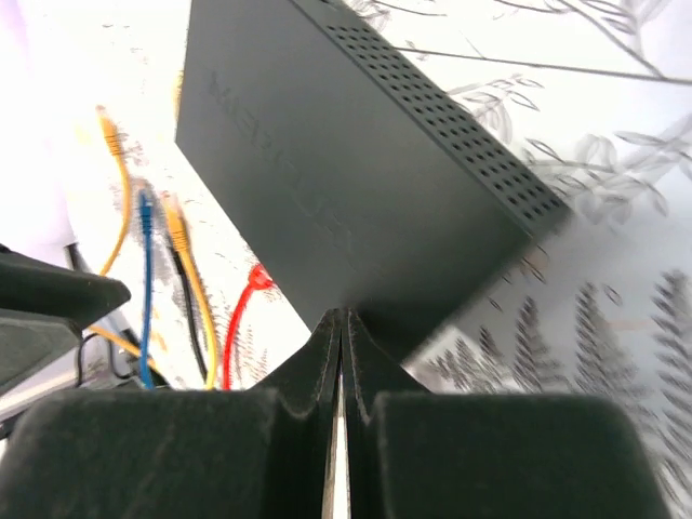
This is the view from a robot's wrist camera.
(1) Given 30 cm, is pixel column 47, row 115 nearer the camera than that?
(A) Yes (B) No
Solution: (B)
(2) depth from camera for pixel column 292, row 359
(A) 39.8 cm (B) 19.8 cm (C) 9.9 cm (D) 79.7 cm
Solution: (C)
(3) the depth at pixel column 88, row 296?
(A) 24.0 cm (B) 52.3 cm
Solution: (A)
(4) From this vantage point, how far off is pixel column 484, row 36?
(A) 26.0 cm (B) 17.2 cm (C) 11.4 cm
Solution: (C)
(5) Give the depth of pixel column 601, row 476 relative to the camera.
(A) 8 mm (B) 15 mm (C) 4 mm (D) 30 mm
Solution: (D)
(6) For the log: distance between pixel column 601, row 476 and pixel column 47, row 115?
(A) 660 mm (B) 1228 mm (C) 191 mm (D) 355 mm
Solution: (A)
